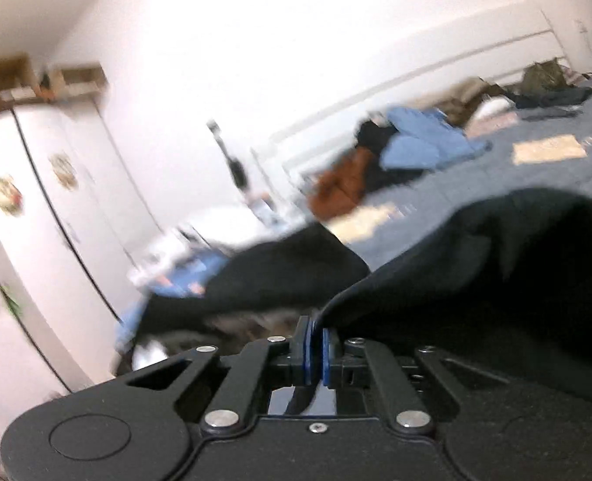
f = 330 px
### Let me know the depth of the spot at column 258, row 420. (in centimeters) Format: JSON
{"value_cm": 6.2}

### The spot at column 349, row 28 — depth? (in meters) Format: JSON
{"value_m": 1.436}

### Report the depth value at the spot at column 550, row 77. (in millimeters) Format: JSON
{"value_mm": 891}

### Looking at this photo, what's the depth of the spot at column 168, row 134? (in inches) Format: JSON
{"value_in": 78.4}

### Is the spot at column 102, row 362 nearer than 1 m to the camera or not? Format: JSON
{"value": false}

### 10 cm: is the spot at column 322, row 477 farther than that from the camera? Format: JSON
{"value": false}

